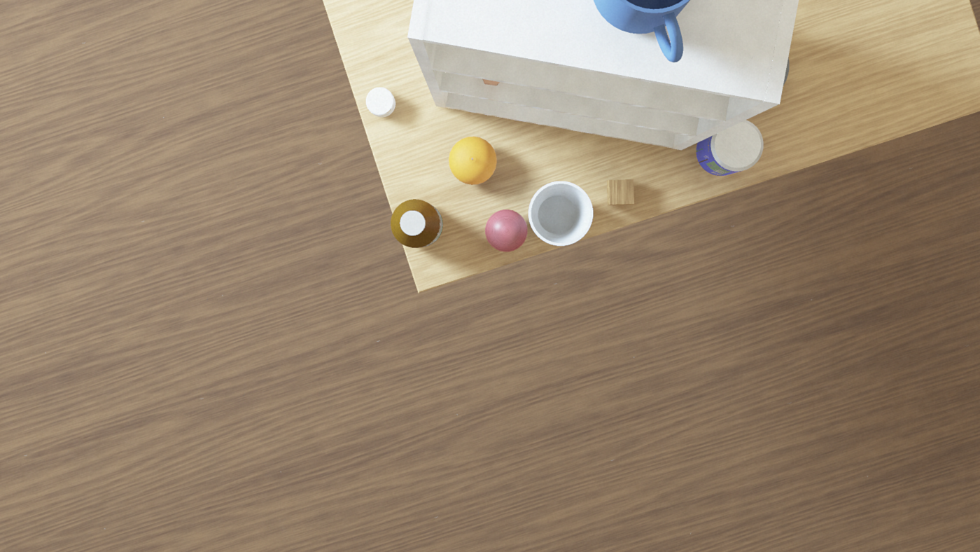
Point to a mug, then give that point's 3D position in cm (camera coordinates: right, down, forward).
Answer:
[647,21], at (13.2, -21.3, 104.8)

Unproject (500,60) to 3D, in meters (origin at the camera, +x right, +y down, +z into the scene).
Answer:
(0.011, -0.223, 1.300)

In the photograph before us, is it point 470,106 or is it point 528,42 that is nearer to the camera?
point 528,42

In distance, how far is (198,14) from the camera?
2492 mm

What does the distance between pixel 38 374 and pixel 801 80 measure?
1628 millimetres

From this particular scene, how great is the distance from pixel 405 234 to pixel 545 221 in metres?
0.228

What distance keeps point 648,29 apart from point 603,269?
1.431 metres

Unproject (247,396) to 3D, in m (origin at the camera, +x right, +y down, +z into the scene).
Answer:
(-0.487, 0.242, 2.514)

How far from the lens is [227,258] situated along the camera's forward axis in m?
2.506

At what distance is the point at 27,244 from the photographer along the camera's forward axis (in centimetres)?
250.6

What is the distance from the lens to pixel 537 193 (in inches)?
62.94

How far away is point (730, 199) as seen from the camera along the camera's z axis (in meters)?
2.502

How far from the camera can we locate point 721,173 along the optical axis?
1.639 metres

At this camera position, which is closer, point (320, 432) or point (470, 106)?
point (470, 106)

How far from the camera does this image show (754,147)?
1.568 meters

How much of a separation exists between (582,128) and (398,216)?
29.1 cm

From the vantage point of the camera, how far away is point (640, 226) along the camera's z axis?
8.215ft

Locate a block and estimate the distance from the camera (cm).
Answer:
(620, 192), 165.9 cm

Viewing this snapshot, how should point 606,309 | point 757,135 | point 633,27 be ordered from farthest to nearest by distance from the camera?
1. point 606,309
2. point 757,135
3. point 633,27
